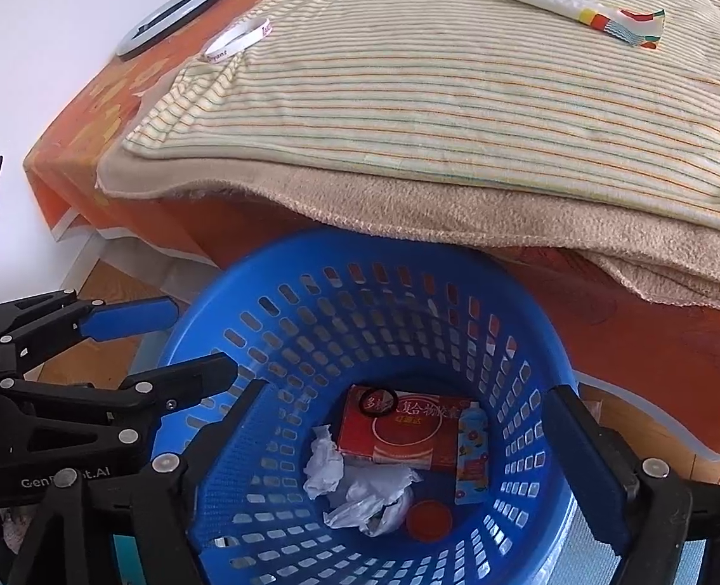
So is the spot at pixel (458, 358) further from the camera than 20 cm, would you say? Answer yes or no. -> yes
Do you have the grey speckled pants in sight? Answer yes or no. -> no
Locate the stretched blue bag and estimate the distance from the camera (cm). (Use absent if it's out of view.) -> absent
